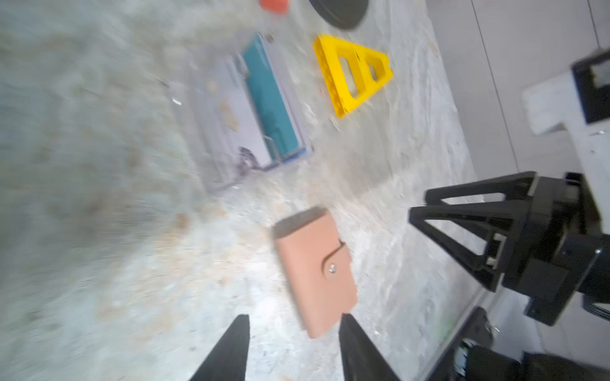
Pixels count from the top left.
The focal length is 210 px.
Prompt: How far does the hand have to reach forward to get level with the tan card holder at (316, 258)?
Response: 0.122 meters

Prompt: Which way, and how far, should the hand shift sideways to be centered on the tan card holder?
Response: Right: 0.026 meters

